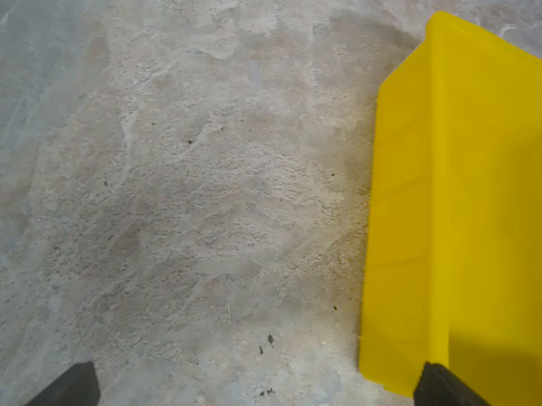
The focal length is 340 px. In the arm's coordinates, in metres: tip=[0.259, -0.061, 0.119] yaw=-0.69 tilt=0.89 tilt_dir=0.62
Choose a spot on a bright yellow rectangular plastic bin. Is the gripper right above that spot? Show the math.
Bright yellow rectangular plastic bin: at (510, 284)
Spot straight below the gripper: (203, 344)
Error right in the picture ≈ 0.237 m
Error up in the picture ≈ 0.033 m
Picture right, in the arm's axes = (cos(yaw), sin(yaw)) = (cos(-0.69), sin(-0.69)) = (0.771, -0.637)
Picture up, in the arm's axes = (-sin(yaw), cos(yaw)) = (0.637, 0.771)
Move = error right · picture right + error up · picture up = 0.237 · (0.771, -0.637) + 0.033 · (0.637, 0.771) = (0.204, -0.126) m
Target = tip + move = (0.259, -0.061) + (0.204, -0.126) = (0.463, -0.187) m
Length of the move = √(0.204² + (-0.126)²) = 0.240 m
Lined up (within 0.02 m)? 0.240 ≥ 0.02, so no
